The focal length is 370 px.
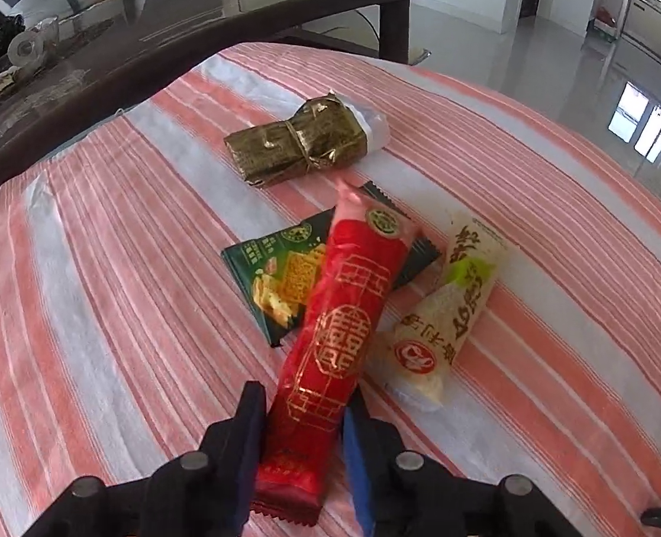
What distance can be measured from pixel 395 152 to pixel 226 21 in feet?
0.923

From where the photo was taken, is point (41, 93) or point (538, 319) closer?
point (538, 319)

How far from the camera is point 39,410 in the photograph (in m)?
0.124

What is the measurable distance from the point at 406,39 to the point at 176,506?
0.778m

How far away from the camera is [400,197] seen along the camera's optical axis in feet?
0.648

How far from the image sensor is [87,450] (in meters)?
0.116

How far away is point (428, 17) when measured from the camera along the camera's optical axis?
5.717ft

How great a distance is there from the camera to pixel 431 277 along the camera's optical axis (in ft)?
0.552

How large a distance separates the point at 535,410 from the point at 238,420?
0.402 feet

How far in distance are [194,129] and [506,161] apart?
21.7 cm

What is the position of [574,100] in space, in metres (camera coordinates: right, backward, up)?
(1.148, -1.279, 0.800)

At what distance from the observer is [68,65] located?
0.321 meters

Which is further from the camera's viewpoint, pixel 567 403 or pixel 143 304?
pixel 143 304

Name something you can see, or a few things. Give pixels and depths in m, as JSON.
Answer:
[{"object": "red wrapper", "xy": [335, 348], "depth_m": 0.115}, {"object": "striped tablecloth", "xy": [70, 300], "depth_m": 0.158}]

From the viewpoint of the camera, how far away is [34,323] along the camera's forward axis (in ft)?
0.492

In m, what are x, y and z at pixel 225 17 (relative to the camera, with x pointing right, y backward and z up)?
(-0.114, -0.339, 0.298)

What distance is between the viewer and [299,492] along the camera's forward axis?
0.330ft

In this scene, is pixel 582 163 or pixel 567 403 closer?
pixel 567 403
